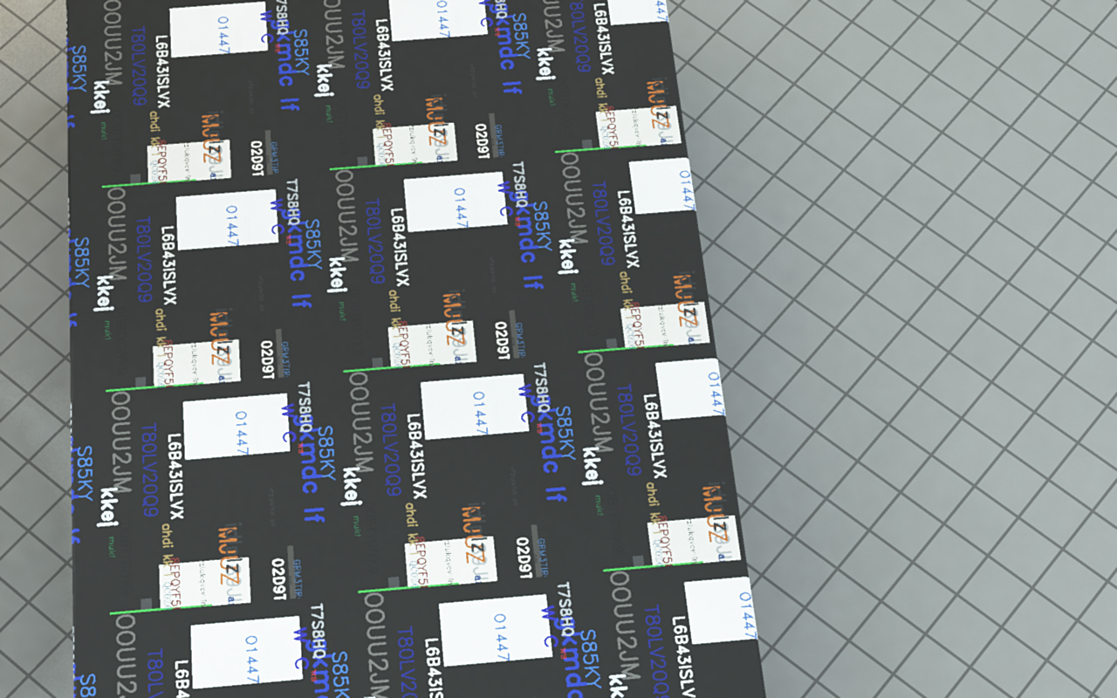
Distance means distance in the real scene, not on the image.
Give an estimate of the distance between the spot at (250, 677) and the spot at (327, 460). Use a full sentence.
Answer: The distance from the spot at (250, 677) to the spot at (327, 460) is 5.6 centimeters.
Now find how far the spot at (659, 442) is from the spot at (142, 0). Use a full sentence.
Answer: The actual distance between the spot at (142, 0) and the spot at (659, 442) is close to 18.1 centimeters.
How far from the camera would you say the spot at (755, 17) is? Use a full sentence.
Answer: In camera coordinates, the spot at (755, 17) has a depth of 70.5 centimeters.
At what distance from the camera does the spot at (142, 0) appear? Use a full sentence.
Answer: Along the camera's viewing axis, the spot at (142, 0) is 62.9 centimeters out.
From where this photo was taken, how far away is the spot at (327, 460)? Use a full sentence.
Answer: Seen from the camera, the spot at (327, 460) lies at a depth of 57.1 centimeters.
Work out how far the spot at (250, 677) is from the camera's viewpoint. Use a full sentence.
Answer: From the lens, the spot at (250, 677) is about 54.7 centimeters away.
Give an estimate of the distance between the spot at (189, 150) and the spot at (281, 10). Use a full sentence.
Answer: The actual distance between the spot at (189, 150) and the spot at (281, 10) is close to 4.7 centimeters.
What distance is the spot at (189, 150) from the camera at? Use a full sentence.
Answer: The spot at (189, 150) is at a depth of 60.8 centimeters.
